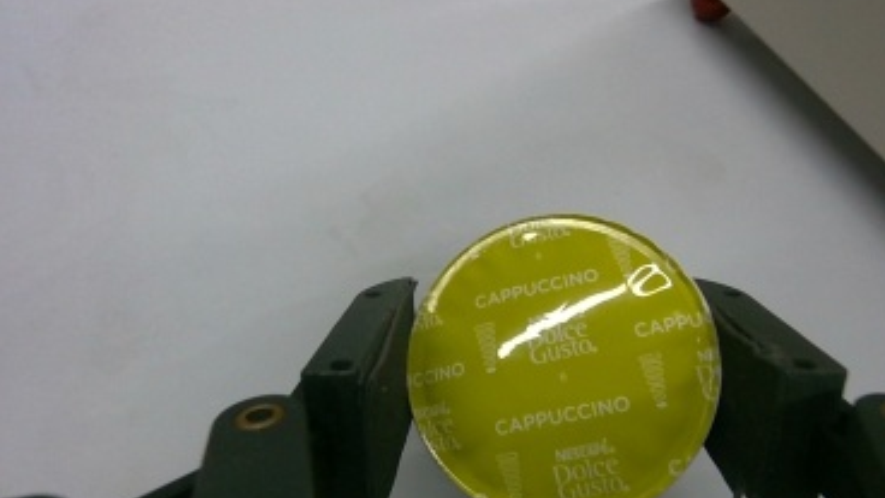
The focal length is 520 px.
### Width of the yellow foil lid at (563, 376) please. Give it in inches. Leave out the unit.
2.0

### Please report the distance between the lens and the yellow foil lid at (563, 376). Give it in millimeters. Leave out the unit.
84

